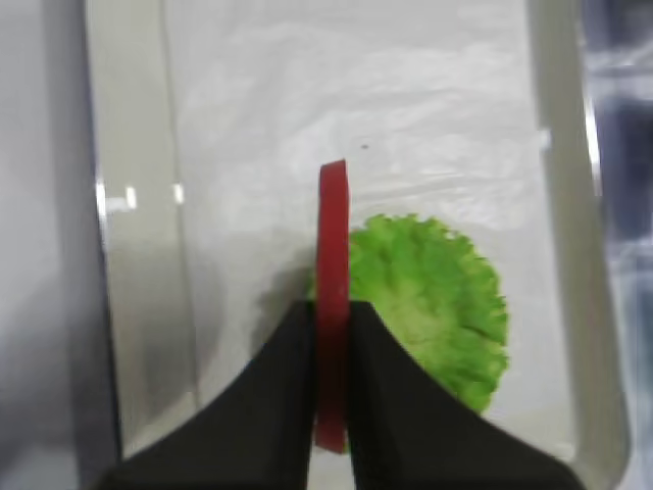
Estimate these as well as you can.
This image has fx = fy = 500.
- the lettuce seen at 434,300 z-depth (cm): 24.8
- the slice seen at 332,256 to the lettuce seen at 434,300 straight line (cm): 14.8
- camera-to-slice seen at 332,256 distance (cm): 11.3
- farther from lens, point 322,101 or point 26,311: point 322,101
